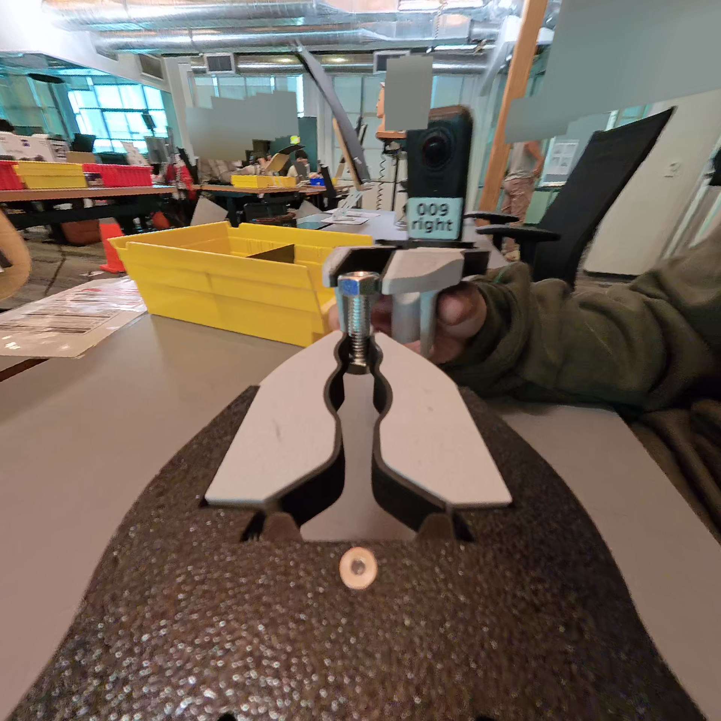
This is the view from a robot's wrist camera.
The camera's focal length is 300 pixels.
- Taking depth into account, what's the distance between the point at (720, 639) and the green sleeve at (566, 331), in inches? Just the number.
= 8.0
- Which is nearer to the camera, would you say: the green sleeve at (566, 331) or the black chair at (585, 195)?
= green sleeve
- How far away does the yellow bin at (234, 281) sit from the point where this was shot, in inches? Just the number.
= 13.7
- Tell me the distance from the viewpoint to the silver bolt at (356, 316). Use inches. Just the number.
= 4.9
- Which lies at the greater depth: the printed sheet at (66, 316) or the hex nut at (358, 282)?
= printed sheet
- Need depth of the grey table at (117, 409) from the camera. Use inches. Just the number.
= 10.4
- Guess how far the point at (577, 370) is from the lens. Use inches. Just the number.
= 10.8
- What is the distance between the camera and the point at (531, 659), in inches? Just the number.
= 1.6
